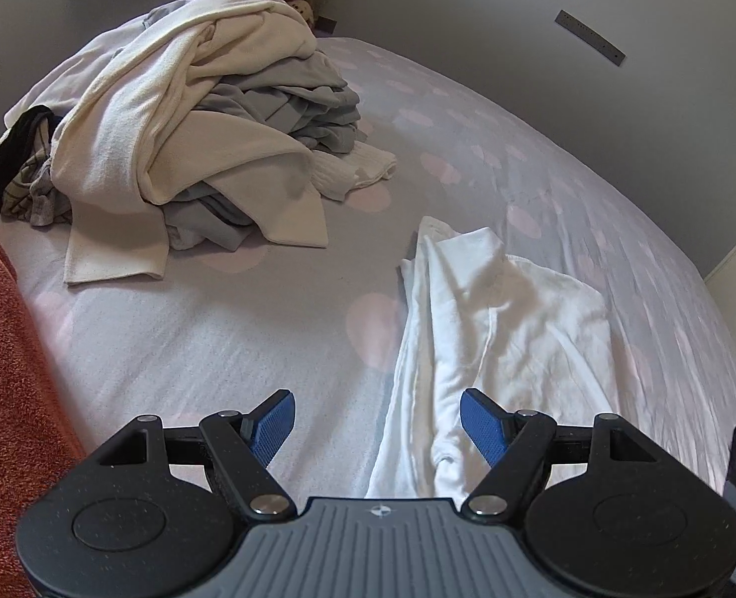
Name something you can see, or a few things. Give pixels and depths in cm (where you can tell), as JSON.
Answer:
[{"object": "red-brown towel", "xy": [10, 399]}, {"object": "sheet", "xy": [204, 334], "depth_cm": 22.8}, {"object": "white garment", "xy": [502, 324], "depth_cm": 30.7}]

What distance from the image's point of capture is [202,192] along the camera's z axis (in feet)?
0.81

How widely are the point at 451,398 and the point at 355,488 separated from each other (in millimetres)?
89

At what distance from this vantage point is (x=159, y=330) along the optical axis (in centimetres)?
21.7

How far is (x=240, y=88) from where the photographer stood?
0.28m

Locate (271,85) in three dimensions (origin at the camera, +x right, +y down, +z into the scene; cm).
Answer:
(-9.3, -20.5, 30.6)

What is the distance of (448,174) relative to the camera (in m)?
0.52

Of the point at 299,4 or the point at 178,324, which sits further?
the point at 299,4

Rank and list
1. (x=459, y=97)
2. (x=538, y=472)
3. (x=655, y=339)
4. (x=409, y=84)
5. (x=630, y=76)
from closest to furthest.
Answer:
(x=538, y=472), (x=655, y=339), (x=409, y=84), (x=459, y=97), (x=630, y=76)

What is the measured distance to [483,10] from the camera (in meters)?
1.45

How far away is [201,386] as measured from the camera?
206 mm

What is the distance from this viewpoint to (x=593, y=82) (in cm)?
147.9

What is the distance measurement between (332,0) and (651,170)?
2.11 m

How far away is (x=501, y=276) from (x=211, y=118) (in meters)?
0.29

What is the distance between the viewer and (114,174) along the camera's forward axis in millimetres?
204

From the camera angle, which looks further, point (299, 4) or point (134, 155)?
point (299, 4)

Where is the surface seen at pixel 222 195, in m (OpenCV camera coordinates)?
(-0.111, -0.079, 0.260)

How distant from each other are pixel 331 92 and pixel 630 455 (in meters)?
0.40
